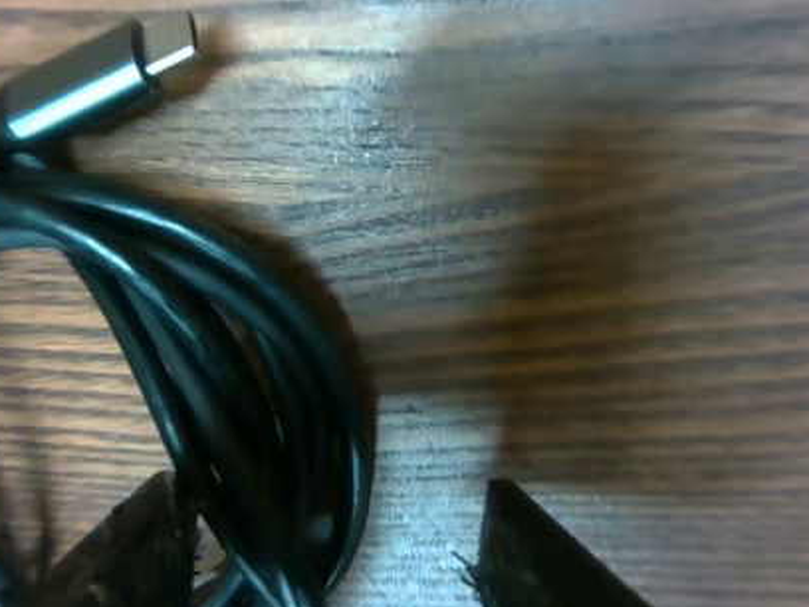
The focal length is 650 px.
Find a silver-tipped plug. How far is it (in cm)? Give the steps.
Position in the image: (100, 78)
Opposite edges: (76, 48), (108, 114)
Size in pixels = √((108 - 76)² + (114 - 48)²) = 73 px
Actual size ≈ 1.1 cm
Depth = focal length · actual size / size in pixels = 650 · 1.1 / 73 = 9.8 cm
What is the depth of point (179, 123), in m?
0.101
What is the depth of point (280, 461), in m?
0.106
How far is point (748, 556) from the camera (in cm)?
10.0
